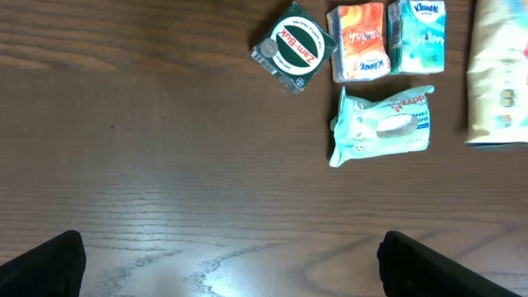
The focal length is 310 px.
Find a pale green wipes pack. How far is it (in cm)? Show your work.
Pixel: (382, 127)
Opposite edges: (331, 127), (429, 125)
Apparent size = sqrt((429 - 331)**2 + (127 - 125)**2) = 98 px
True size ~ 10.1 cm
Distance from the camera = focal length * true size / apparent size = 310 * 10.1 / 98 = 31.9 cm
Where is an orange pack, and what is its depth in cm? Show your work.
Pixel: (355, 22)
Opposite edges: (354, 6), (362, 79)
Apparent size = sqrt((362 - 354)**2 + (79 - 6)**2) = 73 px
True size ~ 7.2 cm
Distance from the camera = focal length * true size / apparent size = 310 * 7.2 / 73 = 30.6 cm
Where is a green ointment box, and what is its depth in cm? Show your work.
Pixel: (296, 46)
Opposite edges: (273, 74), (316, 23)
Apparent size = sqrt((316 - 273)**2 + (74 - 23)**2) = 67 px
True size ~ 6.4 cm
Distance from the camera = focal length * true size / apparent size = 310 * 6.4 / 67 = 29.6 cm
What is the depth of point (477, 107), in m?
0.326
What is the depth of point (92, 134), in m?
0.295
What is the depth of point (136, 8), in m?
0.294
